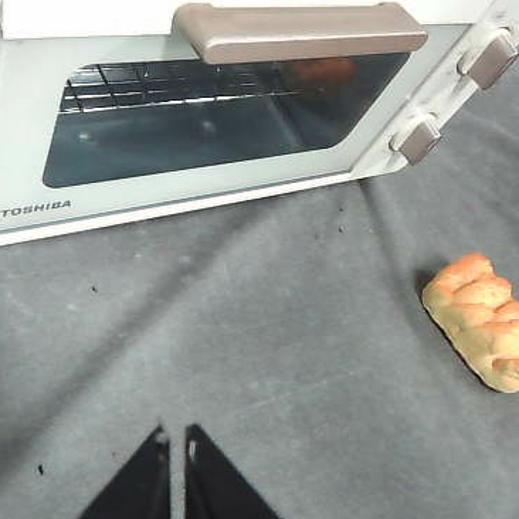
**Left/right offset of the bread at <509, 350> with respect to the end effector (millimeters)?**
231 to the right

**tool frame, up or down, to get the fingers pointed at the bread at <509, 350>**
down

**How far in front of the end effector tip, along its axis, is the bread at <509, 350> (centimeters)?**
29.3

